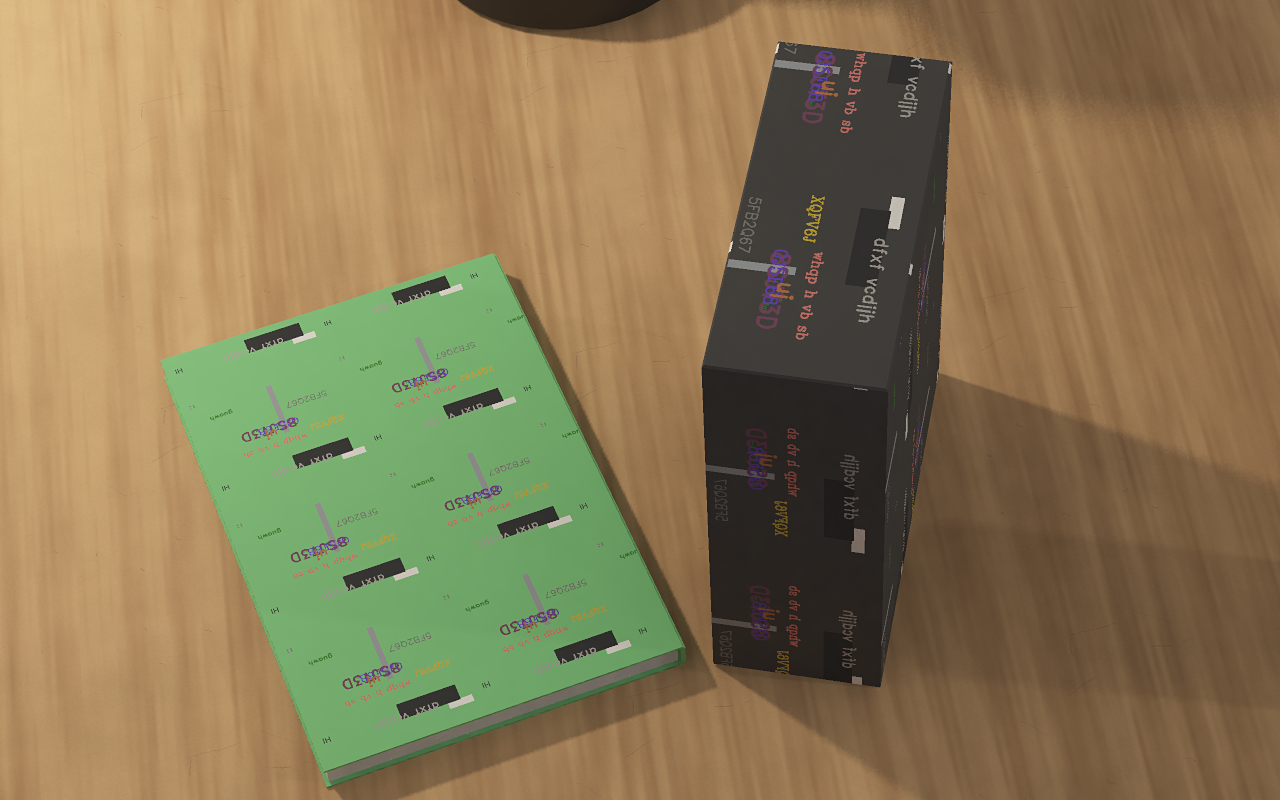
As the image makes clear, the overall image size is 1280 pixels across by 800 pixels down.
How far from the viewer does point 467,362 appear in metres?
1.480

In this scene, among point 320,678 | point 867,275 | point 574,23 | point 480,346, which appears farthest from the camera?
point 574,23

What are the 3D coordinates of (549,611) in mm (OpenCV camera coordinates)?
(-35, 82, 1404)

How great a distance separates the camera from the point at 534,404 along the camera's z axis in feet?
4.809

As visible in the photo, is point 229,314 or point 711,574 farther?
point 229,314

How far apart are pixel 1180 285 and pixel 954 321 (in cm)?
9.6

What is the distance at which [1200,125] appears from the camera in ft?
5.116

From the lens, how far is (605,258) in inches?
60.11

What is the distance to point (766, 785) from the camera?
136.6cm

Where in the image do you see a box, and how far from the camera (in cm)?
(825, 361), 125.2 cm

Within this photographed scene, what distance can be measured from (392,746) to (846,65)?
12.06 inches

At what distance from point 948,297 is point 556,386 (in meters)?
0.170

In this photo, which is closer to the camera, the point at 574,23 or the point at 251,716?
the point at 251,716

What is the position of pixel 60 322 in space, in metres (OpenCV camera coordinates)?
(-0.242, -0.032, 1.517)

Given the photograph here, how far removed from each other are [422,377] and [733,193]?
166mm

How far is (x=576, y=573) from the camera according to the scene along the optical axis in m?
1.414

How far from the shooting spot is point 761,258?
1.281 meters

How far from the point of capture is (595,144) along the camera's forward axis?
5.138ft
